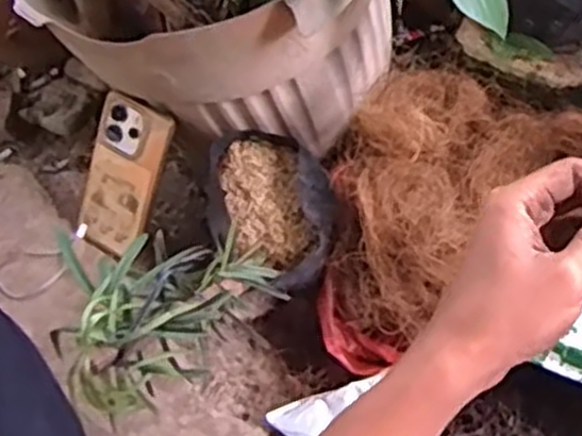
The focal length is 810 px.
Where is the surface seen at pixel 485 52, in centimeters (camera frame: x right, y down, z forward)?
(20.6, -17.5, 83.4)

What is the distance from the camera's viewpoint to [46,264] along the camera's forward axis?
2.777 feet

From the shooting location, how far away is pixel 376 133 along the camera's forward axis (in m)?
0.68

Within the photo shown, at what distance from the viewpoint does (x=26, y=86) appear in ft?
3.33

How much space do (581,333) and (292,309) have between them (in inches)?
11.25

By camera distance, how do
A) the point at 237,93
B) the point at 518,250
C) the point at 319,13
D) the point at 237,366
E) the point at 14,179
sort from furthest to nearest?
the point at 14,179 > the point at 237,366 > the point at 237,93 > the point at 319,13 > the point at 518,250

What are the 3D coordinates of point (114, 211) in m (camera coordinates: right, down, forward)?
(-0.176, -0.008, 0.820)

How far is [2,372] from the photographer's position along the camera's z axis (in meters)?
0.45

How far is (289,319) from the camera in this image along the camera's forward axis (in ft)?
2.69

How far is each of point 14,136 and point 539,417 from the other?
25.84 inches

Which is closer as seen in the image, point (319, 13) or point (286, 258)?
point (319, 13)

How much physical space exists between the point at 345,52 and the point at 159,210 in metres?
0.30

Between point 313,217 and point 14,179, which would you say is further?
point 14,179

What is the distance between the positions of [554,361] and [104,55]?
1.537 ft

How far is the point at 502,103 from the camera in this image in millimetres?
806

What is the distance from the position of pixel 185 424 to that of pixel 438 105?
1.282ft

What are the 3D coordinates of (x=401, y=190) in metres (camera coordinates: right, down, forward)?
(0.097, -0.024, 0.698)

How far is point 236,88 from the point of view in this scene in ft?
2.35

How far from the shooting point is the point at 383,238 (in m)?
0.69

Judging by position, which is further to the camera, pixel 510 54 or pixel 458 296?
pixel 510 54

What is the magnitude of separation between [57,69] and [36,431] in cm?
65.7

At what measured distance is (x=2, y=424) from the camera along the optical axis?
0.43 m

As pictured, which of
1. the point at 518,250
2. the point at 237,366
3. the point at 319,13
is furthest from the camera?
the point at 237,366
